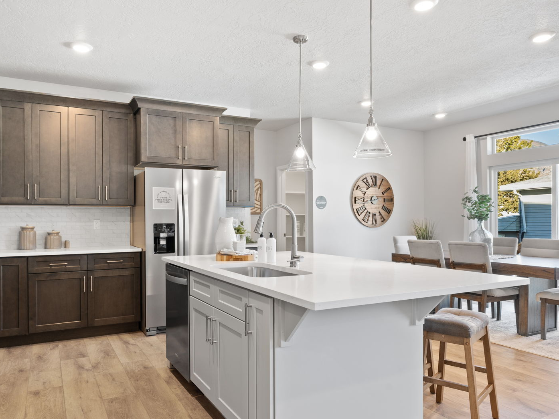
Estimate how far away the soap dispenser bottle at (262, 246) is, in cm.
302.3
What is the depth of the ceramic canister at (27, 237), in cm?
436.7
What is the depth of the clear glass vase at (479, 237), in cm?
472.7
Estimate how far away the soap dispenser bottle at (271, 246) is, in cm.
310.4
